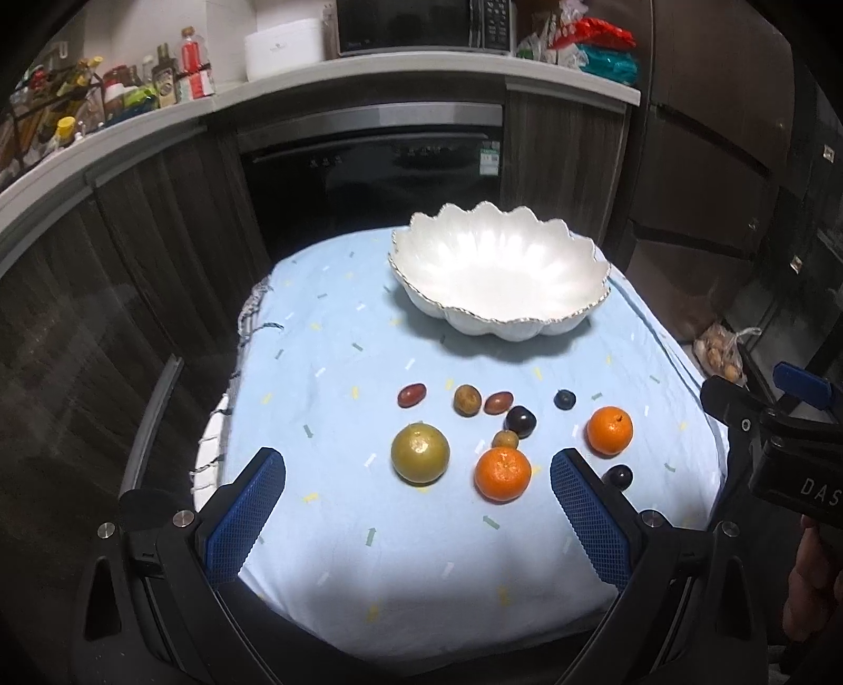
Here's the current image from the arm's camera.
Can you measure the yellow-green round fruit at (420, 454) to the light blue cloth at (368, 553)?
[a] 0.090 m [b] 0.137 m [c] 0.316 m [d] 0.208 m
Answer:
a
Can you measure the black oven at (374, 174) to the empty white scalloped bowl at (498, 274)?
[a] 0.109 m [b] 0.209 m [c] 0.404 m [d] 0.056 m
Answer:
c
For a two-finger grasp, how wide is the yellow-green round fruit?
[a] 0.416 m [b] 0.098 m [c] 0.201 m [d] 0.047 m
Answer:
d
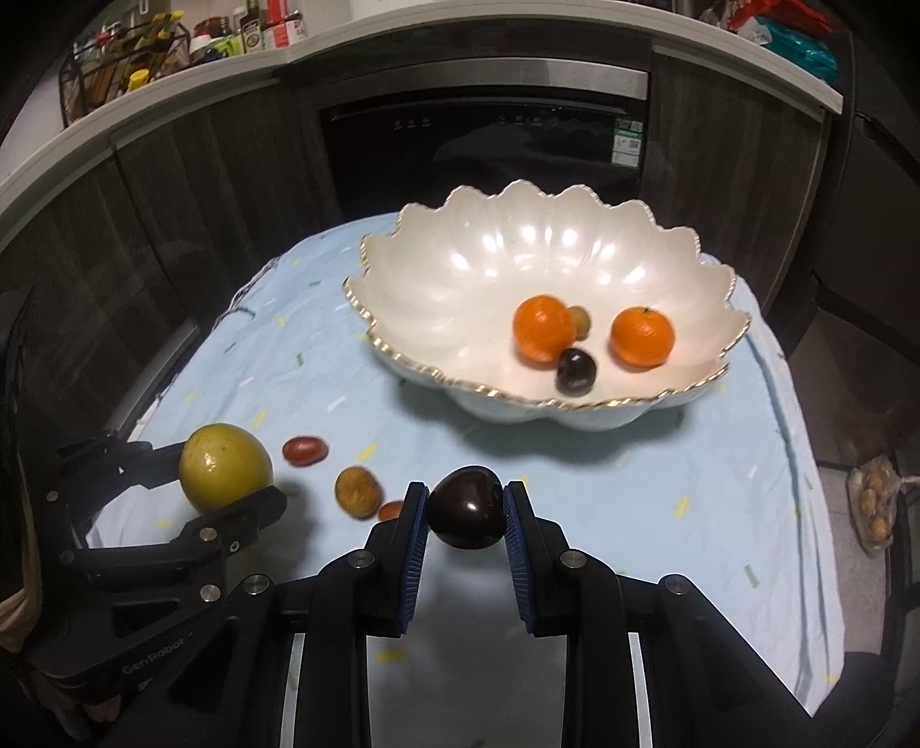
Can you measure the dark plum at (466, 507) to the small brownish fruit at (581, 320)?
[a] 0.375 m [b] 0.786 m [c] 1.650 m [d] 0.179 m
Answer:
d
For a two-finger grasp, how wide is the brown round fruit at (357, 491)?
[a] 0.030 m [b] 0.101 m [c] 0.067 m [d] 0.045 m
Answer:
a
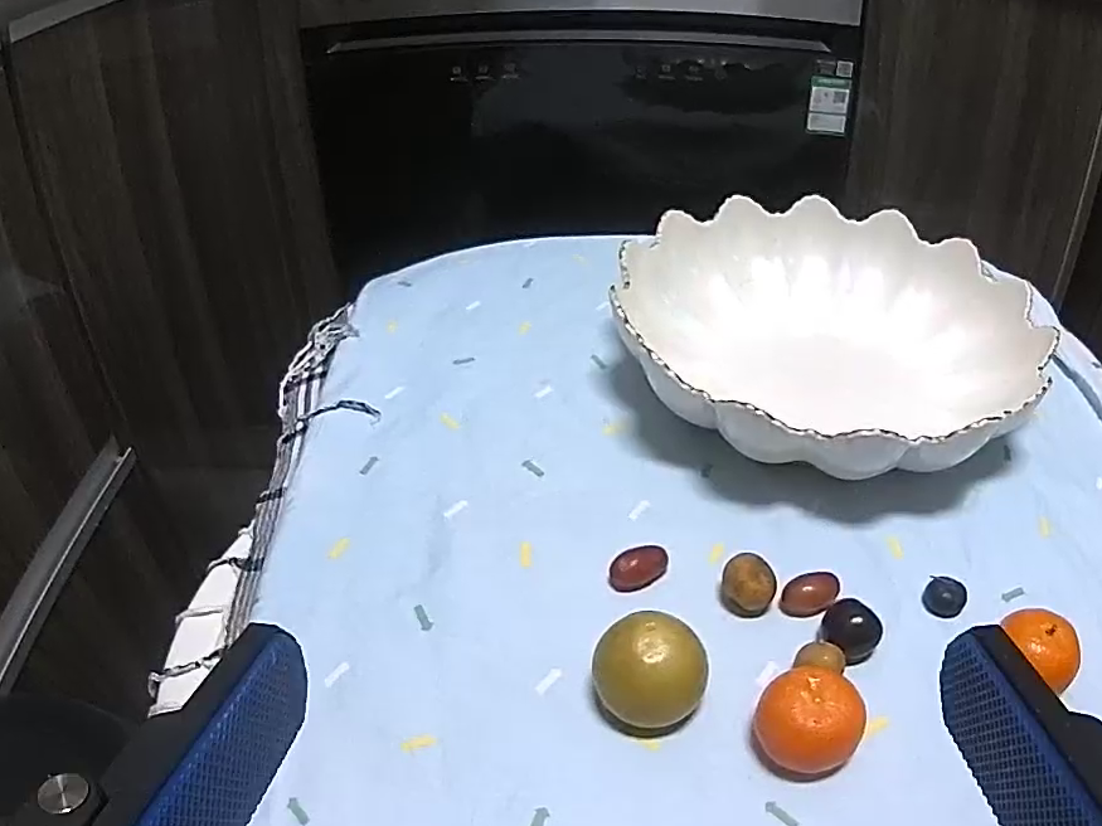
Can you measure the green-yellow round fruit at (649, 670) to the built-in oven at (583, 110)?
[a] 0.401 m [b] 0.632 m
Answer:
b
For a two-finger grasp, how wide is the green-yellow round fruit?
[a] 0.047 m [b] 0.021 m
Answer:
a
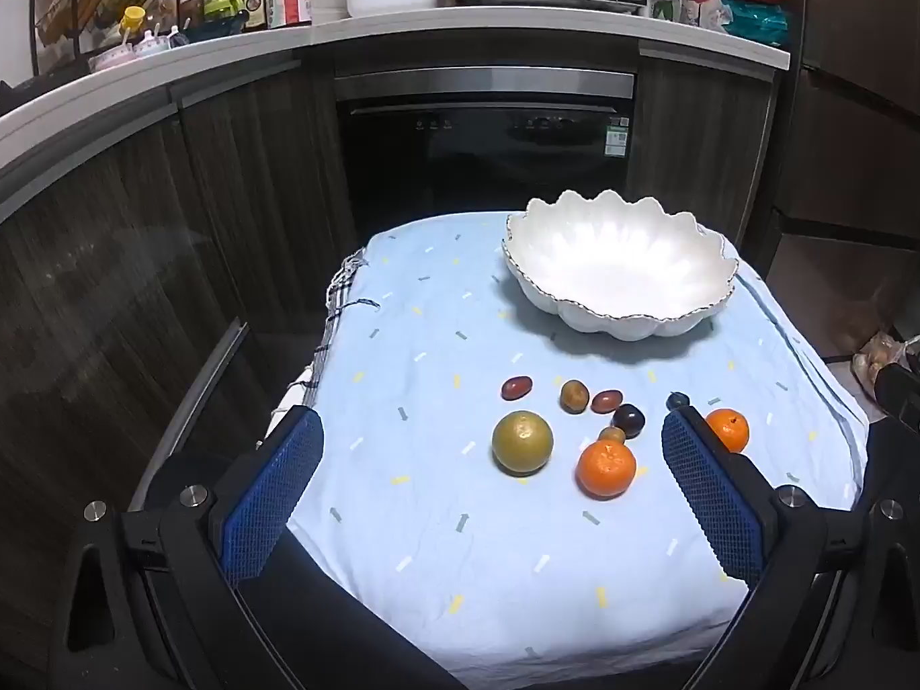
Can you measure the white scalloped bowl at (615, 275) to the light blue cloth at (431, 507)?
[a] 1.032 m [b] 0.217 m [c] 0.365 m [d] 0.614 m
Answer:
c
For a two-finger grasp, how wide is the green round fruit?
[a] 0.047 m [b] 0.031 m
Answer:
a
